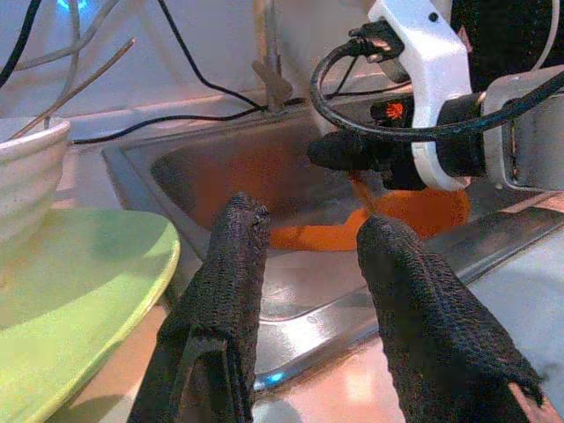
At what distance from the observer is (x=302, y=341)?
0.447 feet

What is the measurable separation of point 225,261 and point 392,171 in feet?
0.61

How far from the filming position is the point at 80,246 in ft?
0.64

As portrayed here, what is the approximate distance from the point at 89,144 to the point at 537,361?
19.29 inches

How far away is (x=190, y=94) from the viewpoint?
1.752 ft

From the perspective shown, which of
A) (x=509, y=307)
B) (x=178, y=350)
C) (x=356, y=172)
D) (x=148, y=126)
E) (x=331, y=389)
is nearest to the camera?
(x=178, y=350)

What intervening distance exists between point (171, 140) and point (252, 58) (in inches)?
8.54

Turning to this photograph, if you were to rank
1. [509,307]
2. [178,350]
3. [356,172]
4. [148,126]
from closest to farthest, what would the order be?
[178,350] → [509,307] → [356,172] → [148,126]

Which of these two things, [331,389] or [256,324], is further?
[331,389]

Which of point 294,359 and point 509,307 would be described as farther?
point 509,307

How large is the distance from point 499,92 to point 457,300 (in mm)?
151

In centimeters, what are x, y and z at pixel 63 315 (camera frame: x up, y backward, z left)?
(-4.3, -15.2, 9.5)

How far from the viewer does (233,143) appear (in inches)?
18.62

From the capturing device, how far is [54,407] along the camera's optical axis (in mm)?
106

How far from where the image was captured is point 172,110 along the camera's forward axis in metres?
0.52

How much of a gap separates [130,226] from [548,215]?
0.25 meters

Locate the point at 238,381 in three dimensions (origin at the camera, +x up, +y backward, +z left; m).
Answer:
(-0.028, -0.060, 0.008)

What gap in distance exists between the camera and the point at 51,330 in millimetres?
145

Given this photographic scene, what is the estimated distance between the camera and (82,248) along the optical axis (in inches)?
7.59

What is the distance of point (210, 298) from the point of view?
0.213 ft

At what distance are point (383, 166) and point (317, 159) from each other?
60 mm

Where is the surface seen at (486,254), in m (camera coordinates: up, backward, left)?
(-0.021, -0.192, -0.108)

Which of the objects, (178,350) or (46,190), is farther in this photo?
(46,190)
